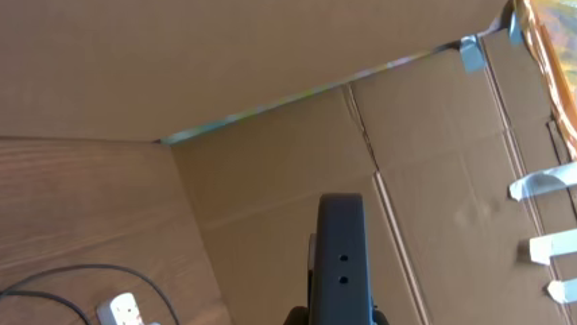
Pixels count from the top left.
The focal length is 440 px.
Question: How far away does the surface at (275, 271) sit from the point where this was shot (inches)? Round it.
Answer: 40 in

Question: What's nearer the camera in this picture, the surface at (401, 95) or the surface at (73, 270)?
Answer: The surface at (73, 270)

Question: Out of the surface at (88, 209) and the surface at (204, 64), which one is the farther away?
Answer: The surface at (88, 209)

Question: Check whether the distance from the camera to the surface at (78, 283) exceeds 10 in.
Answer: Yes

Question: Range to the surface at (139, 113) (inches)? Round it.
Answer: 29 in

